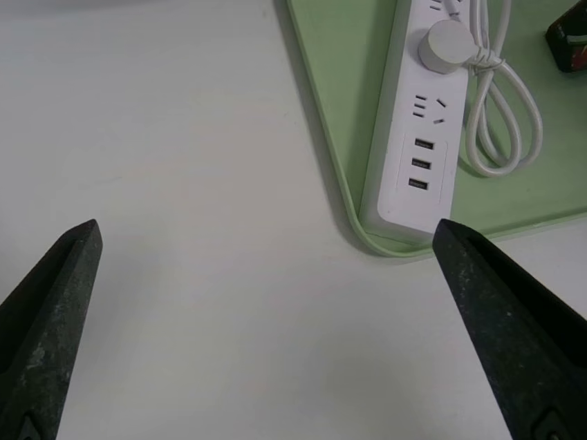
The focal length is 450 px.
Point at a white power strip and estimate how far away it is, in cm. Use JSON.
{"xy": [415, 142], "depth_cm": 28.7}
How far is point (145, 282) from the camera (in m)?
0.286
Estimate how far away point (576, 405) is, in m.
0.071
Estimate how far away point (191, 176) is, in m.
0.303
